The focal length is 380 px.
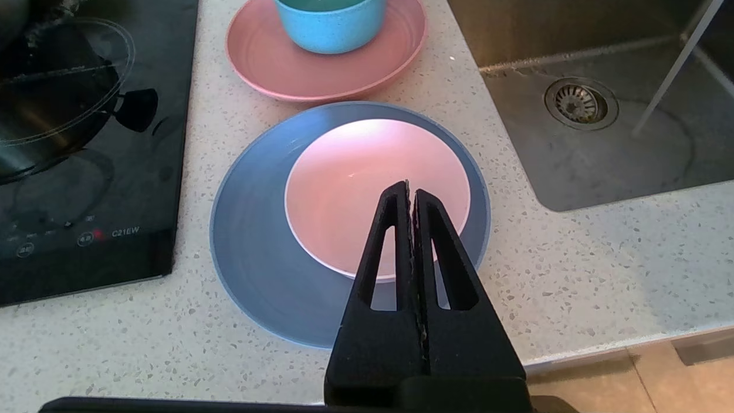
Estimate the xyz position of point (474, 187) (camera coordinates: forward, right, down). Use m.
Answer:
(0.270, 0.076, -0.013)

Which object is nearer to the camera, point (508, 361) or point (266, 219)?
point (508, 361)

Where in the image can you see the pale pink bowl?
(346, 185)

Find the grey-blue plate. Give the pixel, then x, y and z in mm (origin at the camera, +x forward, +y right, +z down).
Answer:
(258, 272), at (262, -76, 46)

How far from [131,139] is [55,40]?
0.192m

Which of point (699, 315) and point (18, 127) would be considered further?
point (18, 127)

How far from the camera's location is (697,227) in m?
0.280

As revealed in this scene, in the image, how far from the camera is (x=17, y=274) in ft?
0.920

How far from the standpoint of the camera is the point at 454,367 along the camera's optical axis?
0.072 m

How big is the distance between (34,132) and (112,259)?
0.172 meters

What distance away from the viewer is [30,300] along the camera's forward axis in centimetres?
27.0

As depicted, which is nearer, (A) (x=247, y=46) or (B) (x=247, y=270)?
(B) (x=247, y=270)

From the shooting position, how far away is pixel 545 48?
0.645 metres

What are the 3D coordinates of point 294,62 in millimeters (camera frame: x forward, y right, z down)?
(379, -73, -143)

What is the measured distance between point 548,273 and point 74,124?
16.96 inches

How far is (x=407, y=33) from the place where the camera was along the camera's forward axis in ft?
1.252

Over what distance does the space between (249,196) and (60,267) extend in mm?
151

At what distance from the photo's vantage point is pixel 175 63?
0.389 m

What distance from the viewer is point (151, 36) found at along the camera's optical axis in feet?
1.347
